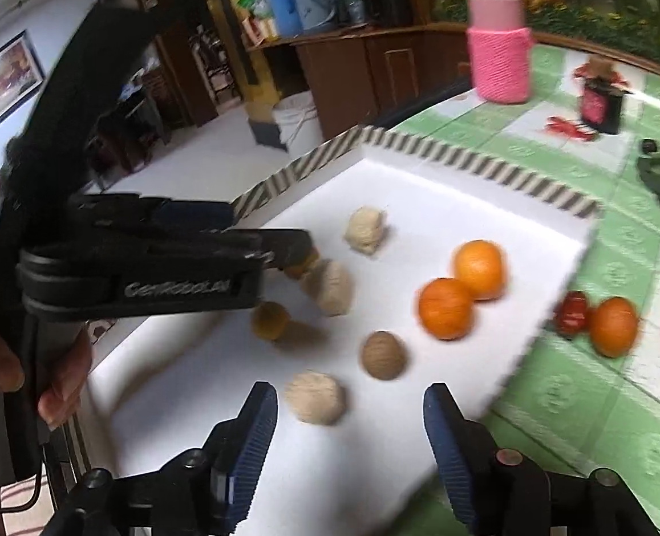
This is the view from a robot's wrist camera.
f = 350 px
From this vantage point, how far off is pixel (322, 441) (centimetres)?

15.3 cm, roughly.

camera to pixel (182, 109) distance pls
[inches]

That's 129.8 in.

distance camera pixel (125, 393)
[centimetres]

It's 20.0 cm away.

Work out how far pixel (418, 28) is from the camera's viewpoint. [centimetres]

That's 110.0 cm.

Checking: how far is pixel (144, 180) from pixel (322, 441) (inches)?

I'd say 125.0 in.

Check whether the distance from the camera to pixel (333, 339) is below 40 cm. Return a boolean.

true

